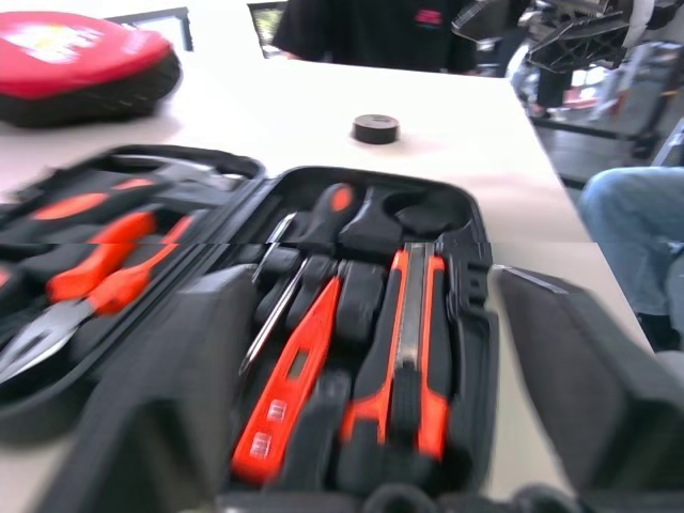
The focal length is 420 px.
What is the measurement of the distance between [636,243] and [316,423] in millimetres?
1065

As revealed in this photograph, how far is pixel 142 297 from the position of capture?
0.188 metres

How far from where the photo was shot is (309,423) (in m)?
0.150

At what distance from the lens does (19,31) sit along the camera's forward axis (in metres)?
0.478

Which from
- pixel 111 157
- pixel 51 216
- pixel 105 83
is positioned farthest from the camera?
pixel 105 83

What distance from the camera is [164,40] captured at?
1.673 ft

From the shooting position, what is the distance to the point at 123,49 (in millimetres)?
476

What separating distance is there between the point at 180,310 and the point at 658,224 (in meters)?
1.126

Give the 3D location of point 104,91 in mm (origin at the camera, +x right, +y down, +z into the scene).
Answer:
(-251, -177, 444)

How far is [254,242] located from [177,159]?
144 mm

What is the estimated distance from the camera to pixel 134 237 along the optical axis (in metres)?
0.237

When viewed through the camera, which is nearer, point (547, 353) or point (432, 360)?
point (547, 353)

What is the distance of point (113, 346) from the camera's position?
168 mm

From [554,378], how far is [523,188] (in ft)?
1.066

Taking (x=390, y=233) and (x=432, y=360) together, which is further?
(x=390, y=233)

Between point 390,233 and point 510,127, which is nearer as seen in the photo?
point 390,233

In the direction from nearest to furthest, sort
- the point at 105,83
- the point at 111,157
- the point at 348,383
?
1. the point at 348,383
2. the point at 111,157
3. the point at 105,83

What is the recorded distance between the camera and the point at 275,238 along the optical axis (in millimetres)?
246

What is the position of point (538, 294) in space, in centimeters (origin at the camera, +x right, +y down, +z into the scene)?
(3.9, 0.7, 8.4)

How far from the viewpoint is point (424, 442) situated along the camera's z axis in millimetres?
144

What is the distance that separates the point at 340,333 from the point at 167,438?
0.419 feet

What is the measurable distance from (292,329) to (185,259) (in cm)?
6.7

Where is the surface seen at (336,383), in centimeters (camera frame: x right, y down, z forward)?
(-0.2, 4.9, 16.5)
